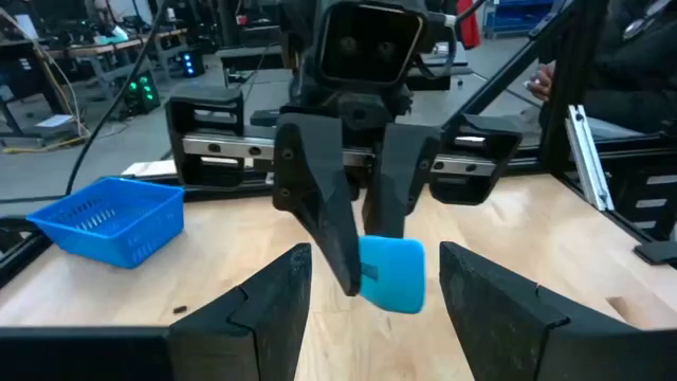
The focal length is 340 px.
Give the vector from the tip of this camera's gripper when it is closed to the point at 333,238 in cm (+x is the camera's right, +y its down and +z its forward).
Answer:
(-1.3, -0.4, 1.0)

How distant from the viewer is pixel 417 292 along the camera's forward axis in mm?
91

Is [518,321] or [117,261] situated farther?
[117,261]

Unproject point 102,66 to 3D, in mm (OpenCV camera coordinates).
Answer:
(-2725, -1456, 3862)

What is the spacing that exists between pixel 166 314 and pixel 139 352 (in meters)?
0.340

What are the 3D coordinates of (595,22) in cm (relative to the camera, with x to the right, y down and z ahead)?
(31.3, -21.1, 41.8)

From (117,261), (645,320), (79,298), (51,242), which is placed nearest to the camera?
(645,320)

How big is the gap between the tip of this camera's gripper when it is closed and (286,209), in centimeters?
7.2

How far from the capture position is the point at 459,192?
201 millimetres

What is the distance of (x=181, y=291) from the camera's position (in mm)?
354

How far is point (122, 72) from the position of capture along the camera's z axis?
399.7 centimetres

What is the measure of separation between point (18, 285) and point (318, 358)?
0.359 meters

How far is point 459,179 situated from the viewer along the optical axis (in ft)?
0.664

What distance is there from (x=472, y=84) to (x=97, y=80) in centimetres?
423.8

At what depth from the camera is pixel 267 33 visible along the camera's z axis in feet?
3.292

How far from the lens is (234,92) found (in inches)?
6.57

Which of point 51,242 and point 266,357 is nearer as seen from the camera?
point 266,357

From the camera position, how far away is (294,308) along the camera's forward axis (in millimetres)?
84

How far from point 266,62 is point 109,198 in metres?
0.676

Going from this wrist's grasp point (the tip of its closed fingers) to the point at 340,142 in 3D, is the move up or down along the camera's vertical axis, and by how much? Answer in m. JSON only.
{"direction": "up", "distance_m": 0.041}

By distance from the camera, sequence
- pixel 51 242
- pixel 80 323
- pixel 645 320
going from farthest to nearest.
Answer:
pixel 51 242, pixel 80 323, pixel 645 320

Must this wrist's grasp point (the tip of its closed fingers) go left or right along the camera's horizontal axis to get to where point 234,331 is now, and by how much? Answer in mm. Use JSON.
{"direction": "left", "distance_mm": 28}

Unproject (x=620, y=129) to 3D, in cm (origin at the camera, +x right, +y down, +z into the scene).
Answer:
(72.0, -16.6, 87.4)

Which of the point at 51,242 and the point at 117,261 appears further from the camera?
the point at 51,242

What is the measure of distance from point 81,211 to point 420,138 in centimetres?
48.3

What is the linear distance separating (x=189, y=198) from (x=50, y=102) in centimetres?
431.3

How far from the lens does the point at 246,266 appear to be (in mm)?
382
